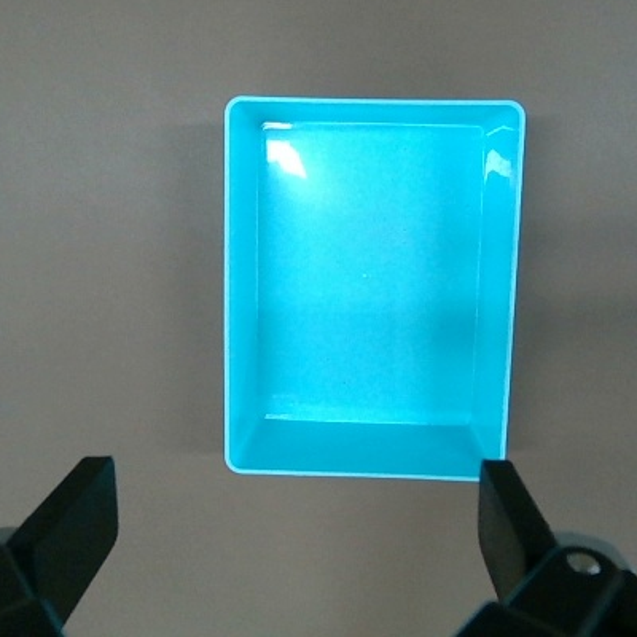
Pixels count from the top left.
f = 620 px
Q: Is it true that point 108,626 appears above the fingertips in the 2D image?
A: No.
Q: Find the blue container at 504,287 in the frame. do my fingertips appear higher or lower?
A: Lower.
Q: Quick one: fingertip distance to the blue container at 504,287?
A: 16.1 in.
